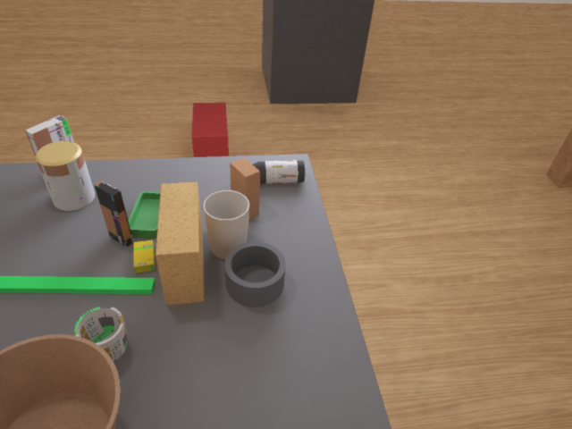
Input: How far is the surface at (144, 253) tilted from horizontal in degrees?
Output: approximately 0°
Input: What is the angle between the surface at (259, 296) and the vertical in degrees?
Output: approximately 0°
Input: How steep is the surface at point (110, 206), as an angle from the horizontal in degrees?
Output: approximately 90°
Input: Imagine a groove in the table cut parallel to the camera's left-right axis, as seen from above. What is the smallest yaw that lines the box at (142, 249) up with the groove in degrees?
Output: approximately 75°
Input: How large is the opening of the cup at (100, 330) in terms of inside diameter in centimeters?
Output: approximately 5 centimetres
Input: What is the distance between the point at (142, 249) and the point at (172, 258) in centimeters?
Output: approximately 15 centimetres
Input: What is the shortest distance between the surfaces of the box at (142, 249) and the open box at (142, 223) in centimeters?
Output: approximately 2 centimetres
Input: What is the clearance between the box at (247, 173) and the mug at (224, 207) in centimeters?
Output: approximately 2 centimetres
